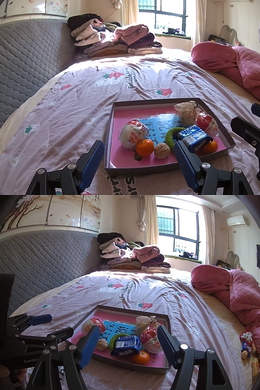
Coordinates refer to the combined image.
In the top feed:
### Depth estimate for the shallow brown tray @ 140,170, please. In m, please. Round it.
0.19 m

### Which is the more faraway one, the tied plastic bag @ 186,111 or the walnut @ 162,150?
the tied plastic bag

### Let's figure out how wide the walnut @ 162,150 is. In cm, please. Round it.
3 cm

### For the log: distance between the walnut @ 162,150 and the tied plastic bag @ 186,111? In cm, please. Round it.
14 cm

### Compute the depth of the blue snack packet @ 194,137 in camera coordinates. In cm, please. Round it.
22 cm

